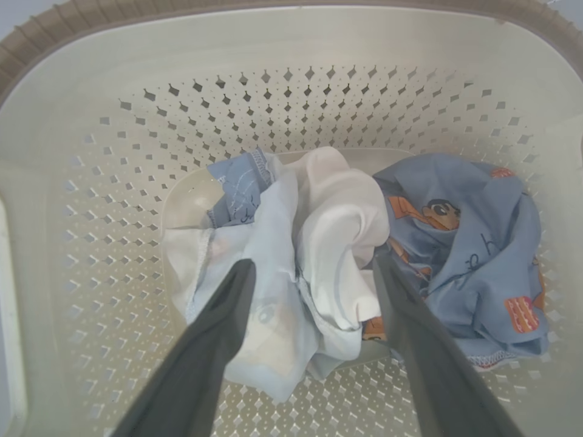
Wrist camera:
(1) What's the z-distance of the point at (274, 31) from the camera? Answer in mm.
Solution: Roughly 121 mm.
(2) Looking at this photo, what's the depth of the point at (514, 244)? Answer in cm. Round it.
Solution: Roughly 13 cm.
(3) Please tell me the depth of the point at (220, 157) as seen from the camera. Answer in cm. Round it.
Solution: Roughly 19 cm.
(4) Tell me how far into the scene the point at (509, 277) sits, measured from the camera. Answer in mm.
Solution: Roughly 126 mm.
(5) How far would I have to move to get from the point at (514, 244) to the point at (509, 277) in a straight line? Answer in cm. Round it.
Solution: Roughly 2 cm.
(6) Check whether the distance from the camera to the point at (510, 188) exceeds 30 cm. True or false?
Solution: False.
